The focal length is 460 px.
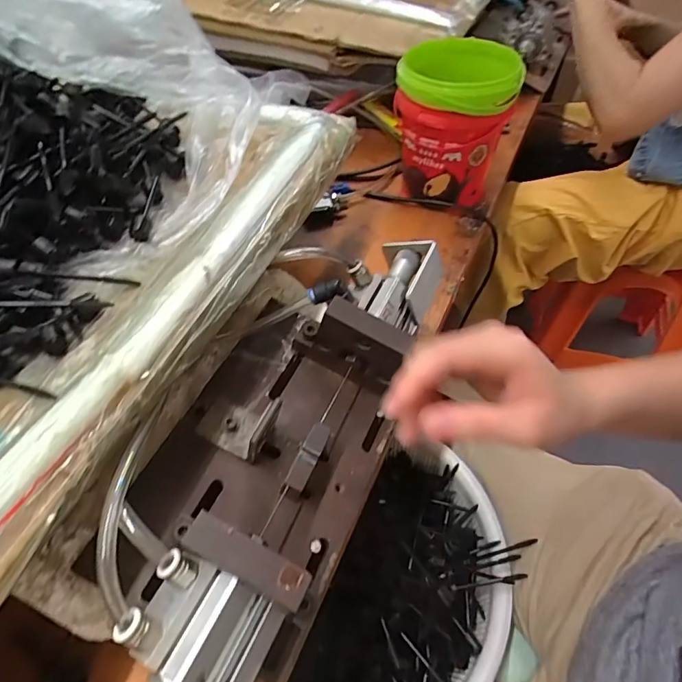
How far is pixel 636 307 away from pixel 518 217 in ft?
3.13

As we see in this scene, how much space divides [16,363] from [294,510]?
0.670ft

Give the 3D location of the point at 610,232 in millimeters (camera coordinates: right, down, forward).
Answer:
(429, -172, 732)

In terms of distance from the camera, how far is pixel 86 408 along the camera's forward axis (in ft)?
0.81

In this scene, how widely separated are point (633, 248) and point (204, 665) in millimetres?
850

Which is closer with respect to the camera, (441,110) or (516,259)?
(441,110)

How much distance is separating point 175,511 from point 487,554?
34.1cm

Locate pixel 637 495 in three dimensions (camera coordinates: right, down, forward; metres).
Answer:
(0.302, 0.157, 0.469)

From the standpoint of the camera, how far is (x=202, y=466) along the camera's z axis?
329 mm

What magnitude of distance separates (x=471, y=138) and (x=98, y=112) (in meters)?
0.37

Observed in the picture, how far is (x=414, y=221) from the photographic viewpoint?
0.59 meters

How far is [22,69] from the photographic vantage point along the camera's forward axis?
33.3 cm

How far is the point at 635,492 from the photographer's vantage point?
1.553ft

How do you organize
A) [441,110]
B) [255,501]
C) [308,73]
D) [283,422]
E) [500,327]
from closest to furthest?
1. [500,327]
2. [255,501]
3. [283,422]
4. [441,110]
5. [308,73]

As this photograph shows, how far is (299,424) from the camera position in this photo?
1.187ft

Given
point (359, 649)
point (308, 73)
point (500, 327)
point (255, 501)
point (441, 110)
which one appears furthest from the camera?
point (308, 73)

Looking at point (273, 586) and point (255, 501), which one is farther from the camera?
point (255, 501)

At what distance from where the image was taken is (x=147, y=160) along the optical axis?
390 mm

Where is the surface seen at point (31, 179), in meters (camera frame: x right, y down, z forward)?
(-0.219, -0.114, 0.325)

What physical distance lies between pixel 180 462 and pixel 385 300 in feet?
0.64

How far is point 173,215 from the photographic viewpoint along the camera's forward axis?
0.37 metres

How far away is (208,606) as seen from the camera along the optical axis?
0.24 metres
